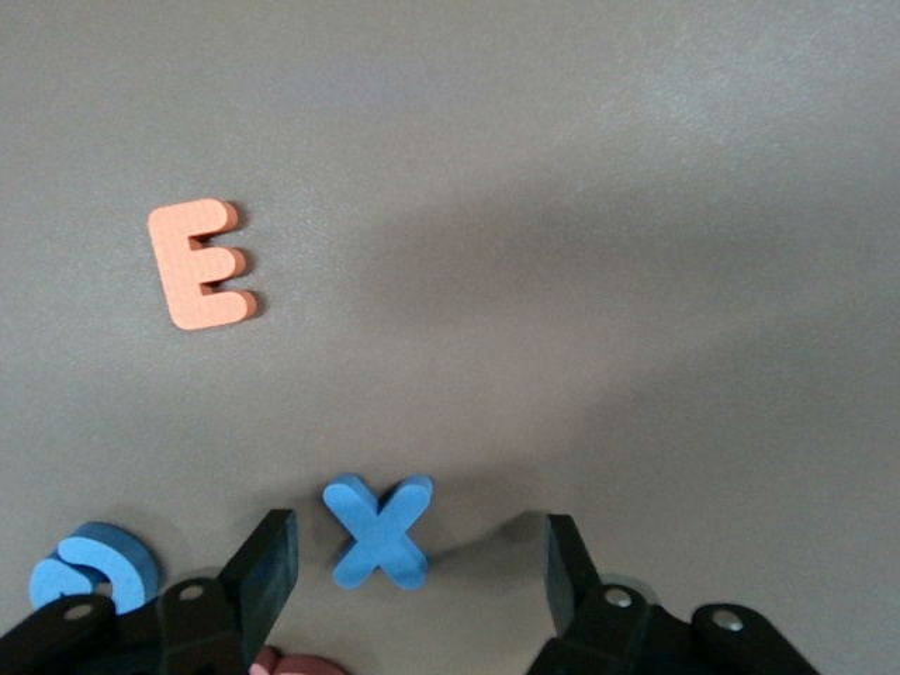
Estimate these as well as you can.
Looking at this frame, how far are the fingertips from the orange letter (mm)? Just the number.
103
